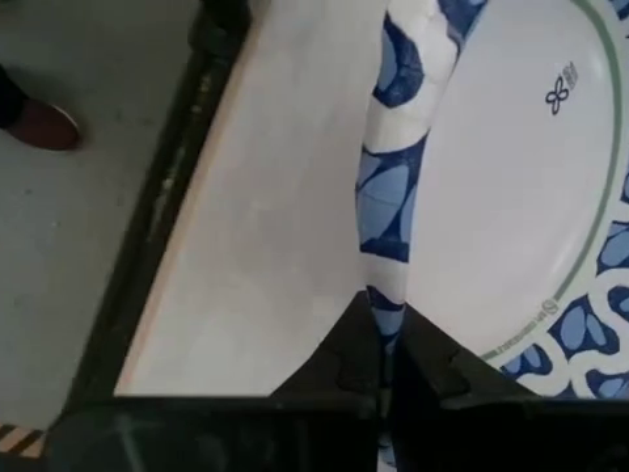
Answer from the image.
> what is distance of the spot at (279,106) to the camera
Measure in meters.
0.215 m
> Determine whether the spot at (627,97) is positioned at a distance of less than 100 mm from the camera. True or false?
False
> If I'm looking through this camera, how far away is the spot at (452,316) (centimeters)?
15.3 cm
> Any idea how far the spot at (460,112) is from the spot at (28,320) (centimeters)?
128.8 cm
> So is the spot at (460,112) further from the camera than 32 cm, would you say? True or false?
False
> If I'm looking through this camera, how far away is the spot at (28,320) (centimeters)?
112.2 cm
